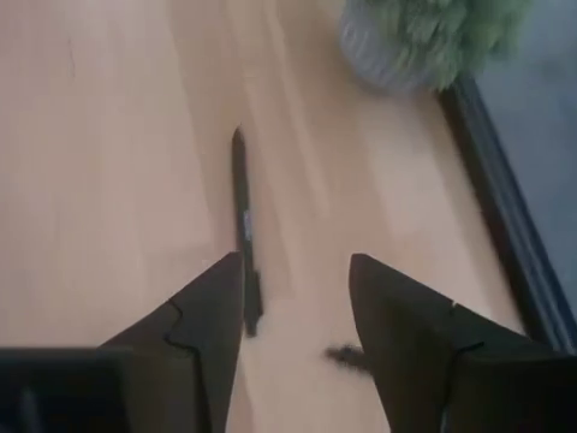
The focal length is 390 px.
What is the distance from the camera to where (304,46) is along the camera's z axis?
1.100 ft

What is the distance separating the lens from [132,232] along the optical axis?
23.4 cm

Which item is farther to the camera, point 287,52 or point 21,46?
point 287,52

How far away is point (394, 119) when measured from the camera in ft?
1.145

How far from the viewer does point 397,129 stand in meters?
0.346

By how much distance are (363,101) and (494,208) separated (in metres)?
0.144

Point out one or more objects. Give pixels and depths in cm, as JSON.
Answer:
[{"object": "pen", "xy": [243, 217], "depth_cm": 26.1}]

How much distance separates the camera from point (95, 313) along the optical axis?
213mm

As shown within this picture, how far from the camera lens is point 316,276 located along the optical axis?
27.4cm

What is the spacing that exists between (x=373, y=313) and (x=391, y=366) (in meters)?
0.012

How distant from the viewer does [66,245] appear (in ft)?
0.714

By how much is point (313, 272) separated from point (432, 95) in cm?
21.9

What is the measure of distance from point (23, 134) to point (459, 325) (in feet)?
0.848

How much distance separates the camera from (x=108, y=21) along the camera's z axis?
272 millimetres

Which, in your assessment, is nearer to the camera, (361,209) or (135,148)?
(135,148)

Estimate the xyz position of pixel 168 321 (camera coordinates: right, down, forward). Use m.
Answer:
(-0.021, 0.018, 0.066)

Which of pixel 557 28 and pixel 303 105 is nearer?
pixel 303 105

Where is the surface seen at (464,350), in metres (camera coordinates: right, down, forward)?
(0.027, 0.021, 0.062)
